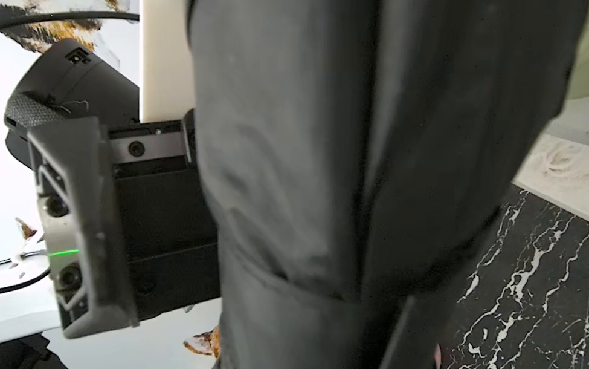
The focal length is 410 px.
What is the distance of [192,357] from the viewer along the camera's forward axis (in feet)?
2.81

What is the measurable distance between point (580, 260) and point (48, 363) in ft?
1.80

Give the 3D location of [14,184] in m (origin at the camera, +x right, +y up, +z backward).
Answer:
(-0.452, -0.001, -0.694)

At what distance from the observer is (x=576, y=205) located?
16.79 inches

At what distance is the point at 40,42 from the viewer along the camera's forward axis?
67.3cm

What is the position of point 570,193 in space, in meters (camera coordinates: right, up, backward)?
(0.316, -0.009, -0.441)

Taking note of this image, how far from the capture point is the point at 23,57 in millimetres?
669

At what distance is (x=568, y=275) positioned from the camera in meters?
0.41

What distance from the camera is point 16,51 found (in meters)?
0.67

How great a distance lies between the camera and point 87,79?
0.21 m

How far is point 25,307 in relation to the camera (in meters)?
0.30

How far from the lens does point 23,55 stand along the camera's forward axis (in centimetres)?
66.9

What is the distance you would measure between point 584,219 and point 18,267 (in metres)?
0.53

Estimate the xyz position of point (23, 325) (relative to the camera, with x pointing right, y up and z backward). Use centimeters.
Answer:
(-19.9, -9.7, -31.5)
